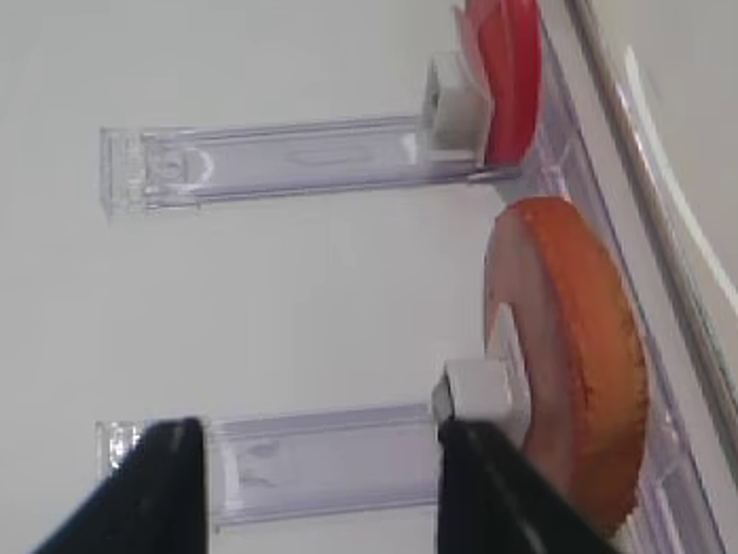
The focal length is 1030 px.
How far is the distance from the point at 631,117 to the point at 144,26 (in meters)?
0.21

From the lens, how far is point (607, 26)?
446 mm

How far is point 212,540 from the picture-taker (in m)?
0.32

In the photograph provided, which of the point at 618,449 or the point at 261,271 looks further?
the point at 261,271

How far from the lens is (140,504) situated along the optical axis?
0.09 metres

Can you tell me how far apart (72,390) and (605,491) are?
0.18m

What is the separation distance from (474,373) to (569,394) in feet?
0.18

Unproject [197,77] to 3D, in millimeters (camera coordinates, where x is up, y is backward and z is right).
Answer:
(83, -425, -71)

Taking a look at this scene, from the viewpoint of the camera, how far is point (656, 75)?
0.43 metres

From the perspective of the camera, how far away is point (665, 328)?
367 mm

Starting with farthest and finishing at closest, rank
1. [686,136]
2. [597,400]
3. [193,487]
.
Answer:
[686,136] > [597,400] > [193,487]

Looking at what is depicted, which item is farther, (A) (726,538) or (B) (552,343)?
(A) (726,538)

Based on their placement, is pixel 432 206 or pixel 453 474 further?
pixel 432 206

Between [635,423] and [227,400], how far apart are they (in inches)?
5.67

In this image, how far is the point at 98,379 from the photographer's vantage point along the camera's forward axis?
0.35 metres

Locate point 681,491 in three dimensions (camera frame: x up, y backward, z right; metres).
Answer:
(-0.066, -0.332, 0.097)

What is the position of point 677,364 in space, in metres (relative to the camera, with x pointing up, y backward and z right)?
(-0.029, -0.360, 0.104)

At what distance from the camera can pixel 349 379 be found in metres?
0.35

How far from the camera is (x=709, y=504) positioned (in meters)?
0.33

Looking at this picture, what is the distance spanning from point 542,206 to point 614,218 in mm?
117

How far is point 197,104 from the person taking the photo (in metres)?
0.42

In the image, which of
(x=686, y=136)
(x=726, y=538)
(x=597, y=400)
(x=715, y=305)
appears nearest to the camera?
(x=597, y=400)

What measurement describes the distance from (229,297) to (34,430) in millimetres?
79
